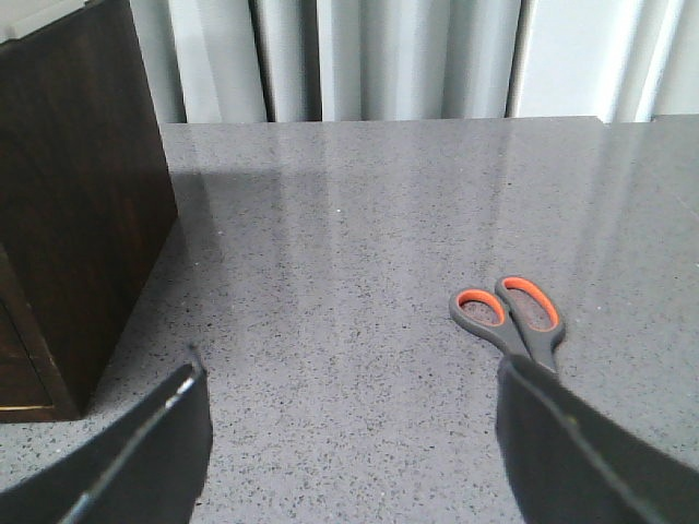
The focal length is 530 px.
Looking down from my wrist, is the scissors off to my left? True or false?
False
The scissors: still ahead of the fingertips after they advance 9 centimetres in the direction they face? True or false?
True
